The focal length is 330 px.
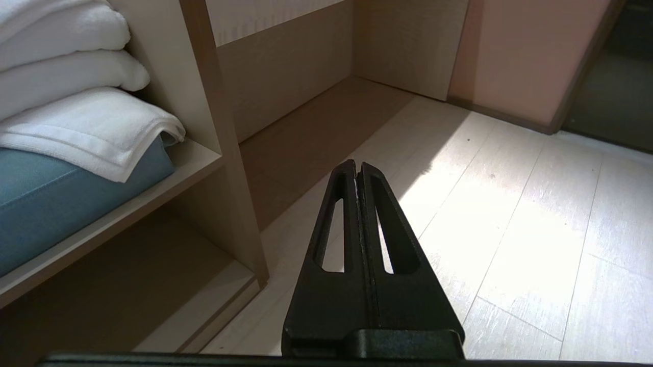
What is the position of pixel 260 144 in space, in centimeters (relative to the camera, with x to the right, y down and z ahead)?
(-24.5, -15.8, 125.2)

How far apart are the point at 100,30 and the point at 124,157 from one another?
197 millimetres

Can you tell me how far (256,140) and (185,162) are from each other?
2.435 feet

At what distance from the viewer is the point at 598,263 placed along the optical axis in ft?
2.84

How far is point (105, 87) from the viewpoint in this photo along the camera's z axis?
0.50 metres

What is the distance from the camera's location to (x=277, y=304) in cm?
79.1

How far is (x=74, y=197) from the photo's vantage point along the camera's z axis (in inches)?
16.07

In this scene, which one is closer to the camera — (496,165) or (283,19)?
(283,19)

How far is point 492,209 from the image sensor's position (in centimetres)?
100.9

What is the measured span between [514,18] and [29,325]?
5.289 feet

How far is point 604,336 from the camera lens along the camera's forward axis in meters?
0.73

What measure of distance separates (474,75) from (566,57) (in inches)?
12.08

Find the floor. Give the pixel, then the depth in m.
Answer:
(510, 204), 1.022 m

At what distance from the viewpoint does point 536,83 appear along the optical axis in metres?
1.23

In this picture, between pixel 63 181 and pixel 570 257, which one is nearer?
pixel 63 181

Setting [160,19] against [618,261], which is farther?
[618,261]

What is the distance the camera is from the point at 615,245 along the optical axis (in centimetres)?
91.0

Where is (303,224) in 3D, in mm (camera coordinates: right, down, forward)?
(-67, 111, 972)
